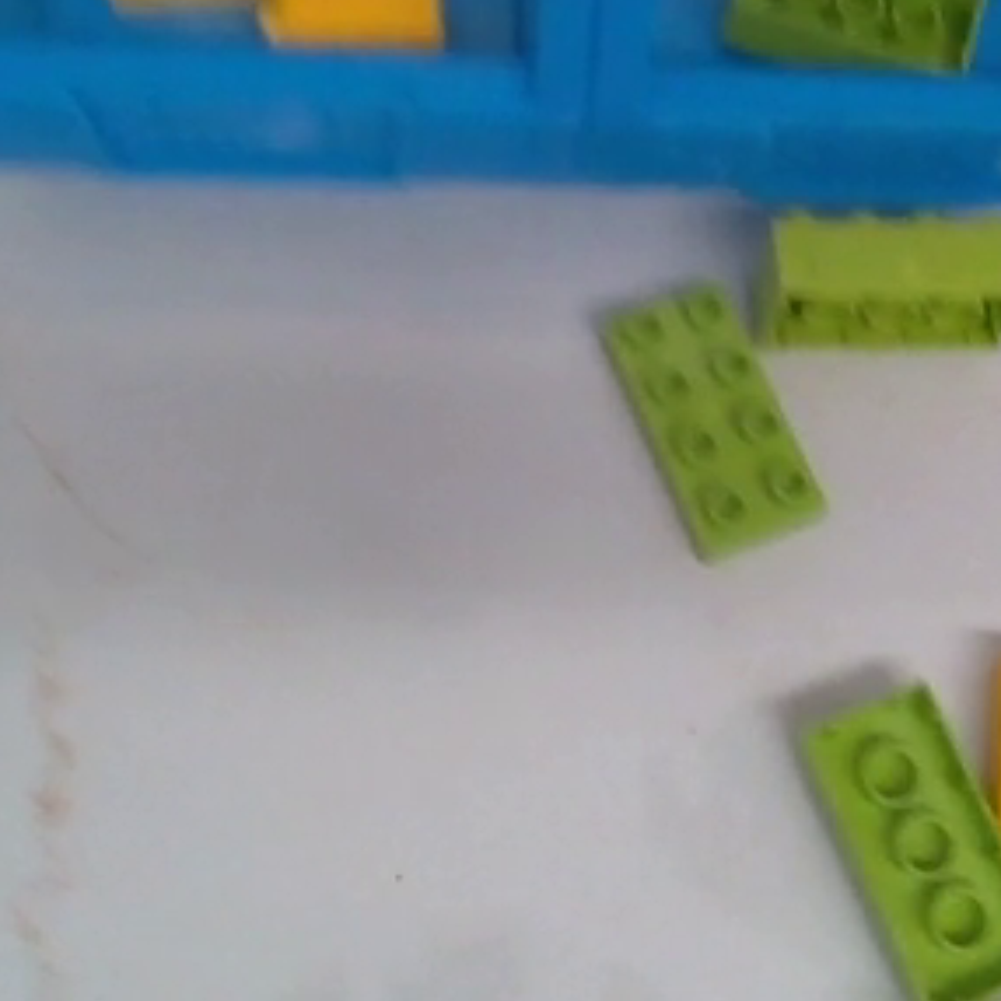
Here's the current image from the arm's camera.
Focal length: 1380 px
Splitting the image down the middle and listing items per half, on which half's list, right or left, does the lime-green lego located at (915, 827) appear?
right

If I add a logo on one half, which half keeps it off the lime-green lego located at (915, 827), right or left?
left

